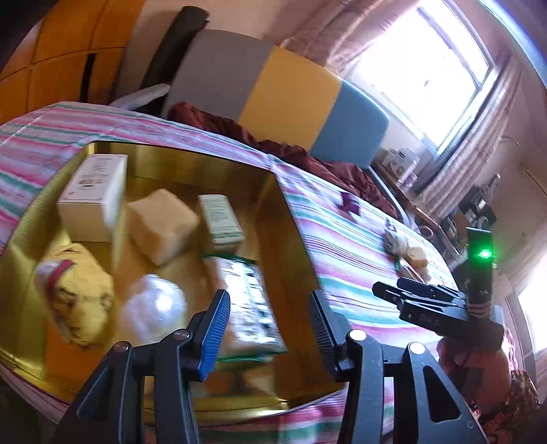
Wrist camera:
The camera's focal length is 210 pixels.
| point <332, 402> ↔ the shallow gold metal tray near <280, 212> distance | 22.0 cm |
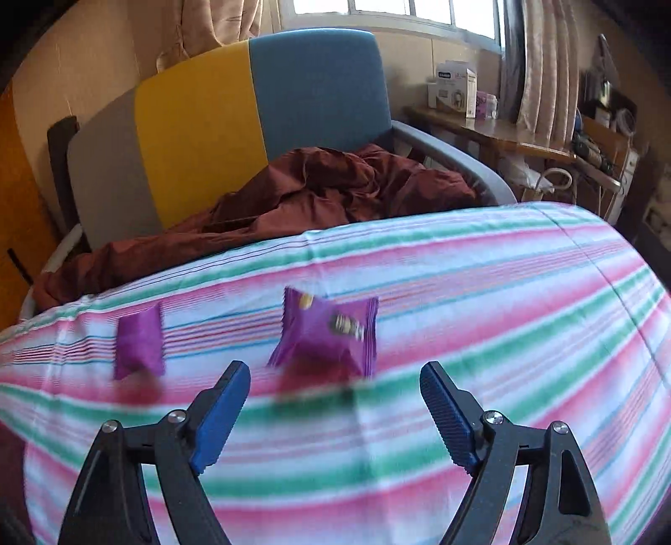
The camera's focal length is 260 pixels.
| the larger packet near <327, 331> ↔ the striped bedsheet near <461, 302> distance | 11.0 cm |
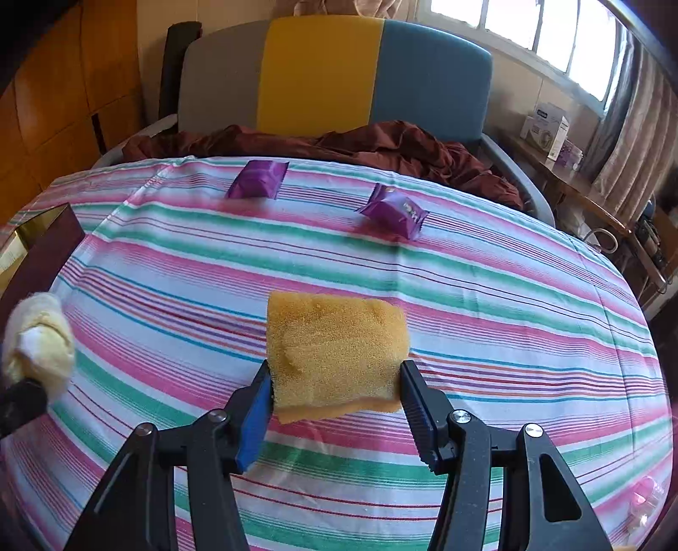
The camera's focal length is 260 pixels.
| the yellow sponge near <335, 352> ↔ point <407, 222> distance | 16.0 cm |
